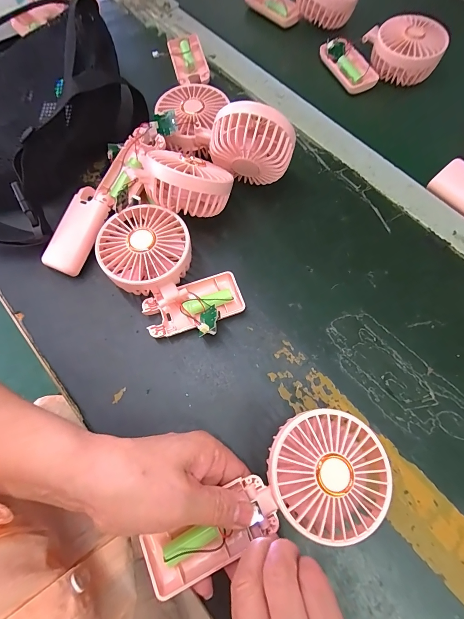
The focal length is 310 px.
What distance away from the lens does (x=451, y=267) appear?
1.065 feet

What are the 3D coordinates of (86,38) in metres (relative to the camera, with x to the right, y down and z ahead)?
(-0.147, -0.274, 0.313)

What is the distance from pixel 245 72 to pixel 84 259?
0.321 meters

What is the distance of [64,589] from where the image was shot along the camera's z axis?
195 millimetres

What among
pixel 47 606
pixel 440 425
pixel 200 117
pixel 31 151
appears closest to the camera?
pixel 47 606

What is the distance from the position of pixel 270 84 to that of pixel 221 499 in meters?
0.457

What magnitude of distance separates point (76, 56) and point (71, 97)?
1.86 inches

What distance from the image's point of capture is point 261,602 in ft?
0.550

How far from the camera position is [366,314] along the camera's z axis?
31.1 centimetres

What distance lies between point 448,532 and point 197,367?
244 millimetres

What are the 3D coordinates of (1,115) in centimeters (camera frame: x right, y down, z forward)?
(-24.2, -20.3, 32.5)

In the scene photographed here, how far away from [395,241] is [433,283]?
0.192 feet

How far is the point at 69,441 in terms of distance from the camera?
0.200 m

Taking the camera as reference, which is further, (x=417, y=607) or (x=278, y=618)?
(x=417, y=607)

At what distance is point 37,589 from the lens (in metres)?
0.184

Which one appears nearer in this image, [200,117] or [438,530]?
[438,530]

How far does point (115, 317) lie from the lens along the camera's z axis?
0.313 metres

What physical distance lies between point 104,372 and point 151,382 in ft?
0.152

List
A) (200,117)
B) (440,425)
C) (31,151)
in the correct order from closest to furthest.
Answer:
(440,425), (31,151), (200,117)

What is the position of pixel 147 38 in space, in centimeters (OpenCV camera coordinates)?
(-12.2, -39.1, 44.7)

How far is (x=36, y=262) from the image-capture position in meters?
0.327

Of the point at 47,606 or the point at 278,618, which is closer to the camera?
the point at 278,618

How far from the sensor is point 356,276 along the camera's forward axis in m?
0.325
